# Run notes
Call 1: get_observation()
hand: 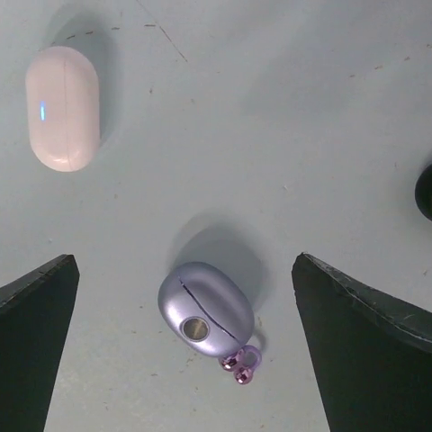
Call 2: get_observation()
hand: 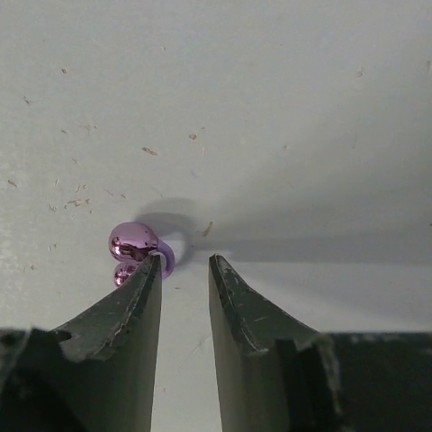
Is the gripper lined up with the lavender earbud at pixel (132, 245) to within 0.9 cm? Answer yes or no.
No
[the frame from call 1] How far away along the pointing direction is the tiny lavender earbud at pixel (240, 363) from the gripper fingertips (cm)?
0.6
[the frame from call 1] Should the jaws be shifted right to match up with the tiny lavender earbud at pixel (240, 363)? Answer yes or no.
Yes
